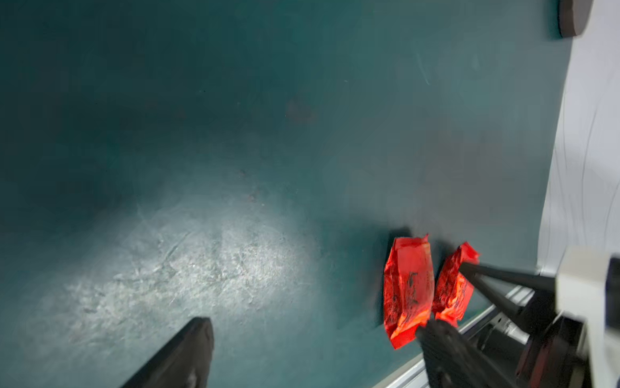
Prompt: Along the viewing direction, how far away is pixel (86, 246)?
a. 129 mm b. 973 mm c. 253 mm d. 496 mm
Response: a

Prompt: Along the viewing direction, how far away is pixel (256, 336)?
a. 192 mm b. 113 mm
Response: a

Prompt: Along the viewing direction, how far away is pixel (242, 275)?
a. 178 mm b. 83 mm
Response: a

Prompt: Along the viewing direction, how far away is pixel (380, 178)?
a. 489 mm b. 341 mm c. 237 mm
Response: c

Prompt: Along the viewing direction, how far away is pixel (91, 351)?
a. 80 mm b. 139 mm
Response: b

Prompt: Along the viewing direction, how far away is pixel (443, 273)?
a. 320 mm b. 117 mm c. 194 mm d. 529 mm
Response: a

